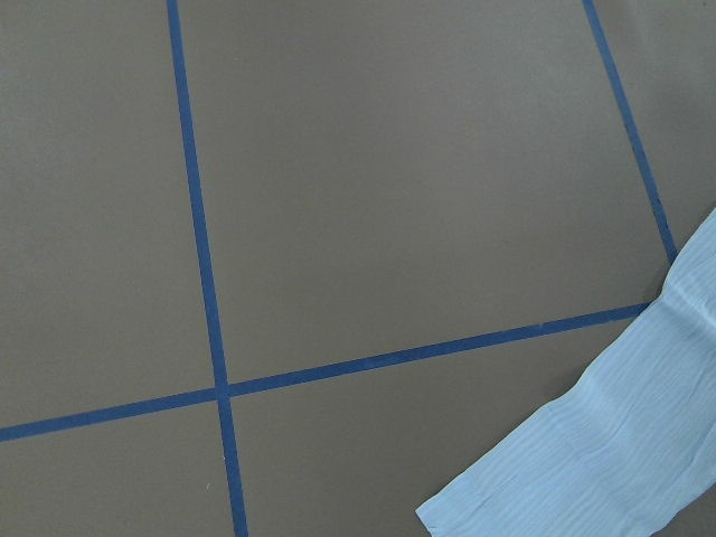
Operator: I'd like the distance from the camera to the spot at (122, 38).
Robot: The depth of the spot at (122, 38) is 19.1 inches.
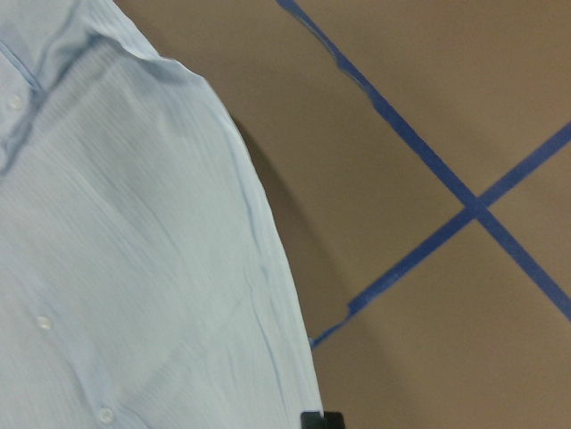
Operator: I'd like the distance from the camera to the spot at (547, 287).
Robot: The depth of the spot at (547, 287) is 11.7 inches.
